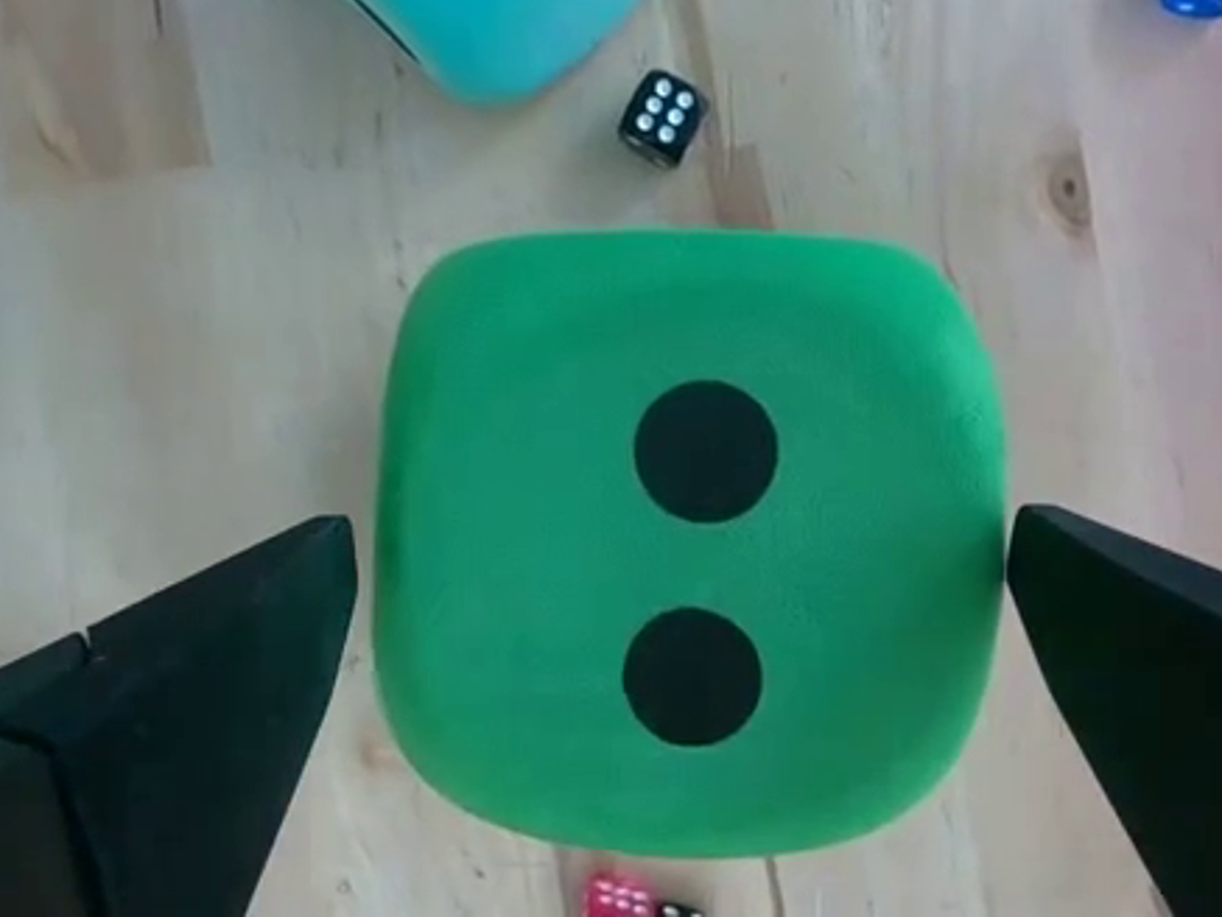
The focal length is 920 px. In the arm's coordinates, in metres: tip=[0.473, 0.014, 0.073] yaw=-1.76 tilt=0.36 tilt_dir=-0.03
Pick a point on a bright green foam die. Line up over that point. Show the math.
Bright green foam die: pixel (686, 560)
Spot straight below the gripper: (709, 566)
Gap right in the image ≈ -0.002 m
Gap up in the image ≈ 0.001 m
Image right, in the arm's axes = (cos(yaw), sin(yaw)) = (cos(-1.76), sin(-1.76)) = (-0.188, -0.982)
Image up, in the arm's axes = (-sin(yaw), cos(yaw)) = (0.982, -0.188)
Move = gap right × image right + gap up × image up = -0.002 × (-0.188, -0.982) + 0.001 × (0.982, -0.188) = (0.001, 0.002) m
Goal = tip + move = (0.473, 0.014) + (0.001, 0.002) = (0.474, 0.016) m
Distance to move = √(0.001² + 0.002²) = 0.002 m
Lined up already (within 0.02 m)? 0.002 < 0.02, so yes
